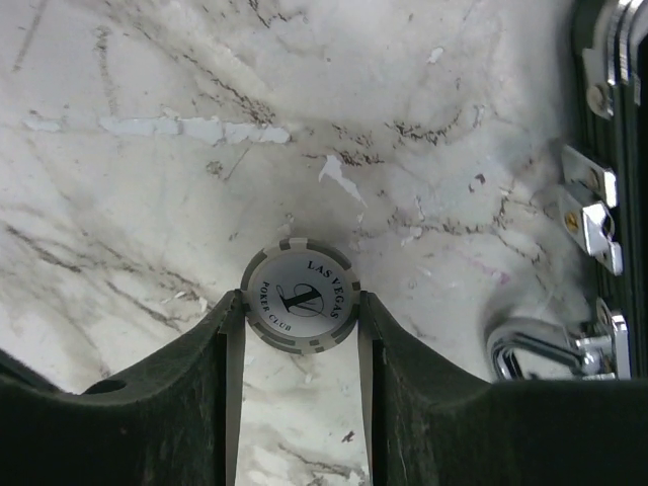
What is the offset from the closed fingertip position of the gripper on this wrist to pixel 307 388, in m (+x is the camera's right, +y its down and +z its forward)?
(-0.002, 0.044, 0.042)

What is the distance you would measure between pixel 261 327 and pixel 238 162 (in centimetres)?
5.5

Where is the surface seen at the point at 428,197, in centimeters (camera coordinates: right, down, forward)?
(3.3, -1.4, 14.1)

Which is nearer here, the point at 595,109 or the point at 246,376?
the point at 595,109

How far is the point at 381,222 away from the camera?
0.482ft

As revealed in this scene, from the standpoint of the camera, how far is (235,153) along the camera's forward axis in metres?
0.140

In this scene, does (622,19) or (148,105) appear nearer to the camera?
(622,19)

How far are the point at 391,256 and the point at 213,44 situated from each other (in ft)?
0.286

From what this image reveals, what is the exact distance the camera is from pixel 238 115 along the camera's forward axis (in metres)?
0.134

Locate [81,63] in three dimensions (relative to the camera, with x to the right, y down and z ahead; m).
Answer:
(-0.073, -0.054, 0.131)

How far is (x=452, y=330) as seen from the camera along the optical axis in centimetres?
16.6

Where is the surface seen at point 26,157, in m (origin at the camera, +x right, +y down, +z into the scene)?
(-0.102, -0.029, 0.149)

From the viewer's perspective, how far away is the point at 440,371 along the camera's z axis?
8.0 centimetres

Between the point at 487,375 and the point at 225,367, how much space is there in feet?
0.389

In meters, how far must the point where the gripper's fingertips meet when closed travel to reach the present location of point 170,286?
0.058

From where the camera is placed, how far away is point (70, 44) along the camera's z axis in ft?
0.422

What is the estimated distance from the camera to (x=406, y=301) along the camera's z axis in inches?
6.37

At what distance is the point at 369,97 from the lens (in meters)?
0.127

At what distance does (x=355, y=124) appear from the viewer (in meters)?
0.131

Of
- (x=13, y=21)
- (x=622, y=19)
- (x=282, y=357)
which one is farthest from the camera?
(x=282, y=357)

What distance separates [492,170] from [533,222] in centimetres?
2.3

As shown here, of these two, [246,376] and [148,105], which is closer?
[148,105]

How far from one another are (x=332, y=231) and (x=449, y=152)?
0.045 metres

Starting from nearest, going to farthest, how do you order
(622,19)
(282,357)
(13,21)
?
(622,19)
(13,21)
(282,357)

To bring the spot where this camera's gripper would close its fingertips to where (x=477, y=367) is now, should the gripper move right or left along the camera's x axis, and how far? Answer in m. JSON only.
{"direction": "right", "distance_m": 0.067}

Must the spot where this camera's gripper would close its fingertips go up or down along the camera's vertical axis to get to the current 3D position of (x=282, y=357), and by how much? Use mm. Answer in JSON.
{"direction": "down", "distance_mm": 28}
